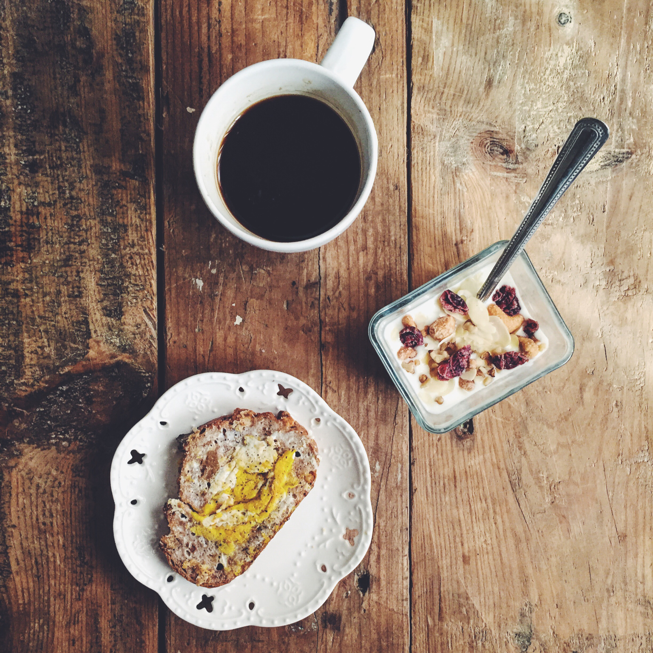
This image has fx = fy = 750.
At full length, the slice of toast measures close to 4 inches.
The real-world width of the white decorative plate is close to 6 inches.
To fit around the white ceramic mug, the fingers should spread 4 inches.
